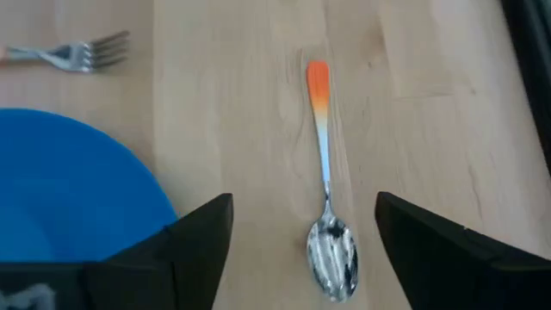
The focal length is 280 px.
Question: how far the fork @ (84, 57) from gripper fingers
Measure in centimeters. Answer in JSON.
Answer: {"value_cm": 21.7}

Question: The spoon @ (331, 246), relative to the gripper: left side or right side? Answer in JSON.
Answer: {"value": "right"}

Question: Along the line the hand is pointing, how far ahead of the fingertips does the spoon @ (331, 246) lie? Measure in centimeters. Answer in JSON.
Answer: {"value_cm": 5.8}

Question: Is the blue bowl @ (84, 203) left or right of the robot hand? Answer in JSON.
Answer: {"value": "left"}

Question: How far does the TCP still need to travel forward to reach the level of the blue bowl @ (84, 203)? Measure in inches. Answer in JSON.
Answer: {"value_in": 2.6}

